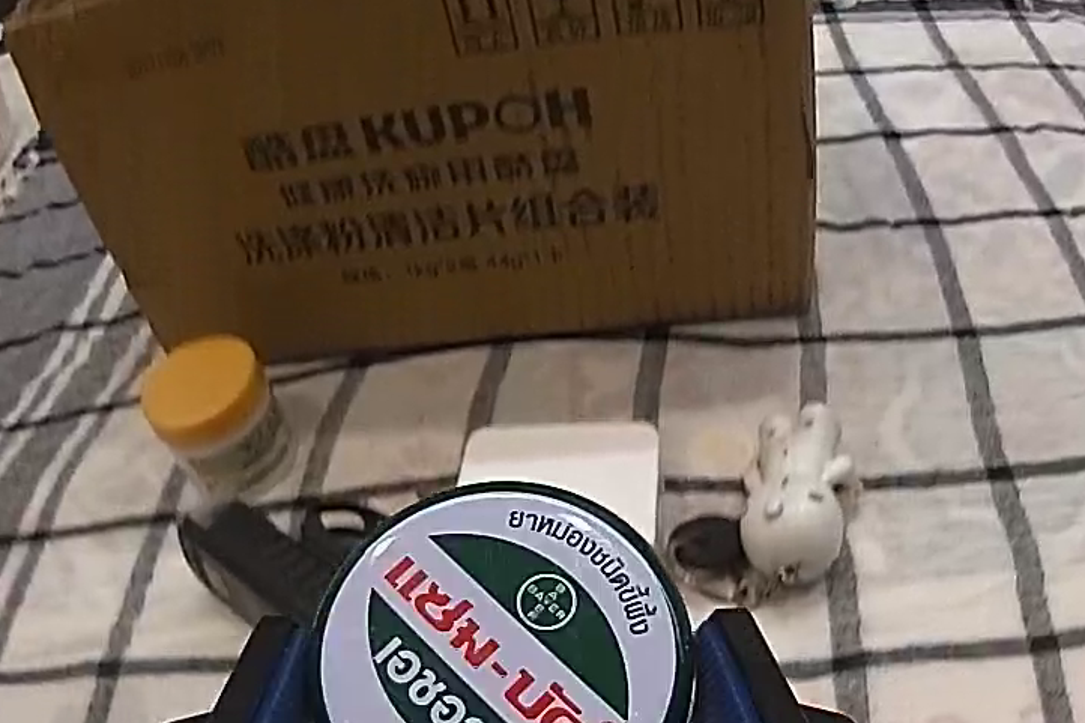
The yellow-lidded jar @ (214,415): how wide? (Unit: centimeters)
4 centimeters
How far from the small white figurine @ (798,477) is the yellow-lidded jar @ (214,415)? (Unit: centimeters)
16 centimeters
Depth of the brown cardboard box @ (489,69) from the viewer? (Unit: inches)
9 inches
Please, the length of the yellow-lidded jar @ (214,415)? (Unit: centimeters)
5 centimeters
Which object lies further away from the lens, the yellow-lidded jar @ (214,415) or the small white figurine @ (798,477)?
the yellow-lidded jar
